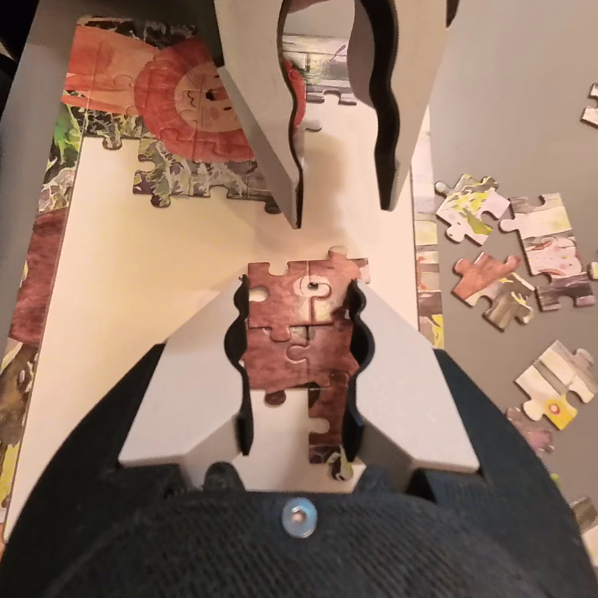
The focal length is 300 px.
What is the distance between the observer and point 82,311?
15.3 centimetres

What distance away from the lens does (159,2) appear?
7.86 inches

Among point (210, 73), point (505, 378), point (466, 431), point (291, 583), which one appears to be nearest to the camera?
point (291, 583)

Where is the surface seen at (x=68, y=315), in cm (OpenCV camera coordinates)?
(-11.4, 0.9, 15.2)

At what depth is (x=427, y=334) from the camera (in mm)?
157

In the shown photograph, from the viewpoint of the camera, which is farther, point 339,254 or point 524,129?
point 524,129

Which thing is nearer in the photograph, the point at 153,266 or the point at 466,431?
the point at 466,431

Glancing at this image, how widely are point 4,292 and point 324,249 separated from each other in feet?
0.537

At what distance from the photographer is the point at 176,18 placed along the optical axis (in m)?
0.197

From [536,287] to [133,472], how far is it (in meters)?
0.199

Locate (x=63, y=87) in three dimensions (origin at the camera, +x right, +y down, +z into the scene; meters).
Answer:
(-0.138, -0.123, 0.182)

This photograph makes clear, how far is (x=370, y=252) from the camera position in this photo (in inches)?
6.57

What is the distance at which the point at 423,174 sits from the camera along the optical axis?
17.9cm

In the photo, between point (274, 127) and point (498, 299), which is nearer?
point (274, 127)

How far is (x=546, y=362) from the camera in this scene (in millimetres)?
156

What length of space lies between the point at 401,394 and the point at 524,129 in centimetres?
20.7

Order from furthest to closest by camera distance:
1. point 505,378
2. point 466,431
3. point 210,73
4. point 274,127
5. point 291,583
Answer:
point 210,73
point 505,378
point 274,127
point 466,431
point 291,583

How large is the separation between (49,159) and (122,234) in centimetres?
6.2

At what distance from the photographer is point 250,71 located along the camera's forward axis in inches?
4.06

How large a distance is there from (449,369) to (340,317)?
3.04 inches

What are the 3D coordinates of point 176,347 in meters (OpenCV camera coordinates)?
(-0.036, 0.015, 0.091)

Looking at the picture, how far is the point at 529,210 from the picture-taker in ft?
0.579

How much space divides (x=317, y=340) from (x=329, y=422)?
0.040 m
